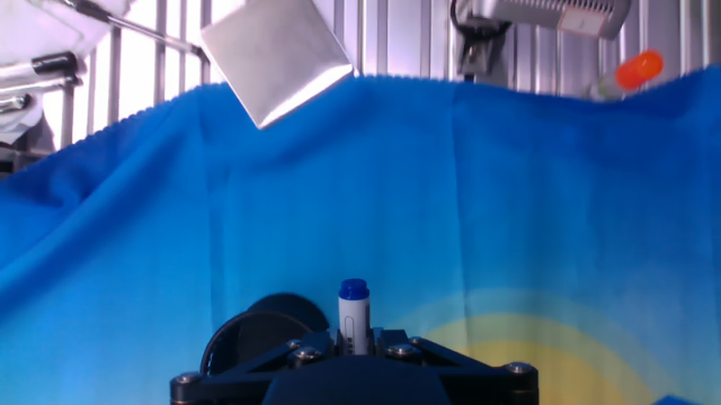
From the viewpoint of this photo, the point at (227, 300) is 17.5 inches away.
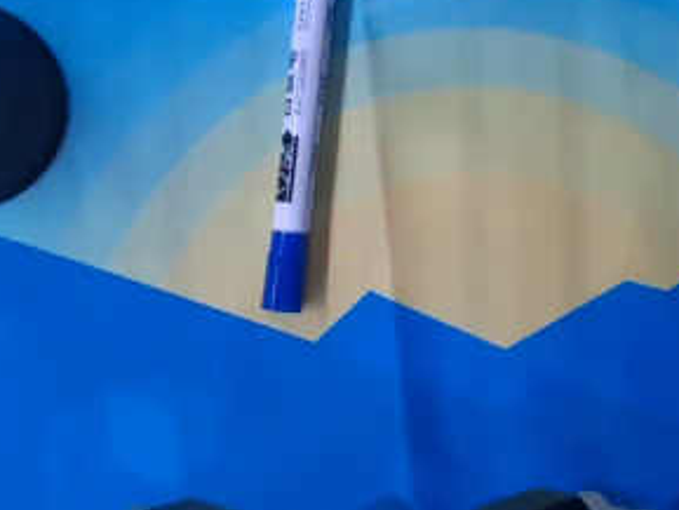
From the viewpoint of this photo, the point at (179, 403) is 16.8 inches away.
